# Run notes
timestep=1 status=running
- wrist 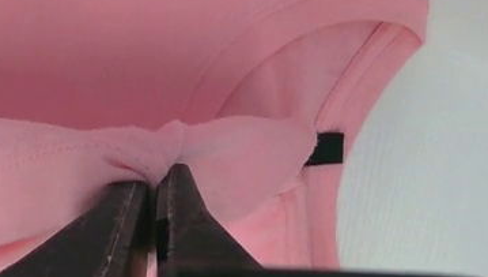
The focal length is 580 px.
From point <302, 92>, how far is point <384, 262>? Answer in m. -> About 0.103 metres, straight-line.
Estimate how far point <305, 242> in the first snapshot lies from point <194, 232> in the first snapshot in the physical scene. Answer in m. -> Roughly 0.219 metres.
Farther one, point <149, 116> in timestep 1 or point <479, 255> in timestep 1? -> point <479, 255> in timestep 1
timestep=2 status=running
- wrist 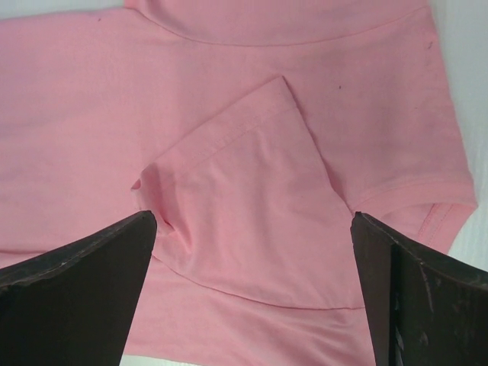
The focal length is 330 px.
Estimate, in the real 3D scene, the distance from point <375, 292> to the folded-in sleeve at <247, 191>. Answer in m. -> Roughly 0.154 metres.
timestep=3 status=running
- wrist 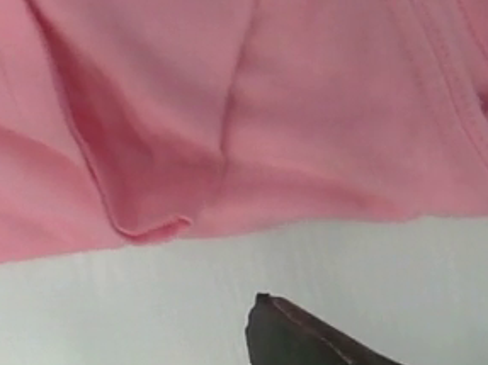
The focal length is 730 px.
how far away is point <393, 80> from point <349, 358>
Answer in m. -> Around 0.126 metres, point to point.
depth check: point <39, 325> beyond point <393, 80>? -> Yes.
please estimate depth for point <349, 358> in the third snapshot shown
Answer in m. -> It's 0.109 metres away.
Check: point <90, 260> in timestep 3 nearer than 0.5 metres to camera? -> Yes.
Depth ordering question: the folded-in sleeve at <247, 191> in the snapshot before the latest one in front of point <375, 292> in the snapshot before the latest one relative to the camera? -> No.
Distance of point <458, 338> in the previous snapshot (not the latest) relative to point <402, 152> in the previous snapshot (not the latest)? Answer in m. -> It comes to 0.173 metres.
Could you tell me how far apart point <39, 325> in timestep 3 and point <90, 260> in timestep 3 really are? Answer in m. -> They're about 0.036 metres apart.
